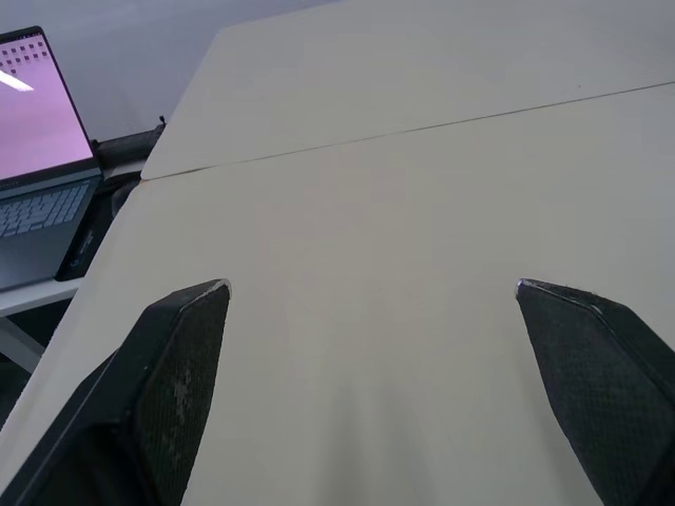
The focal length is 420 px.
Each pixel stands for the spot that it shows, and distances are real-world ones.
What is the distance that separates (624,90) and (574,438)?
0.305 meters

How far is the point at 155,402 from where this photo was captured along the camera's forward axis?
0.061m

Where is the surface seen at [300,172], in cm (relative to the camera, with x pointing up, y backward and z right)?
(5.3, -29.7, -2.7)

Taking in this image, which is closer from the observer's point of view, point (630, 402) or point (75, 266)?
point (630, 402)

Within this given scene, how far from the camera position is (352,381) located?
16.9cm

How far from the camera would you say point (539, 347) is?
0.090 metres

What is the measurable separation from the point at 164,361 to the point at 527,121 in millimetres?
293

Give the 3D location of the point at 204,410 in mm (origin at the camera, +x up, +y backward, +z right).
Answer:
(-32, -82, -26)

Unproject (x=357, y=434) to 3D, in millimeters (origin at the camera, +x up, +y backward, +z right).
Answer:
(-69, -153, 7)

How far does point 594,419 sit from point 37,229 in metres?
0.721

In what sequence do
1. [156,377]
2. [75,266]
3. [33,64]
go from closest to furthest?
[156,377], [75,266], [33,64]

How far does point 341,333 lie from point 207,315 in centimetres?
10.8

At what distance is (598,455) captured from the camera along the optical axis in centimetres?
7.1

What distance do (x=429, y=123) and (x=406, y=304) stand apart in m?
0.174

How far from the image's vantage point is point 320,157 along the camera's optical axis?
307 mm

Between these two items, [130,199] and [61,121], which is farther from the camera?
[61,121]

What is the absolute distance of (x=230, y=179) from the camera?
12.15 inches

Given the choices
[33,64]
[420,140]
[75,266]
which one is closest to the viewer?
[420,140]

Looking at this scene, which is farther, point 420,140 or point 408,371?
point 420,140

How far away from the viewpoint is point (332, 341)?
18.4 centimetres

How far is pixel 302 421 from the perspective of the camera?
159 mm

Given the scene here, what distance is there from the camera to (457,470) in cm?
13.5

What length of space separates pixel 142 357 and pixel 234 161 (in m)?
0.283
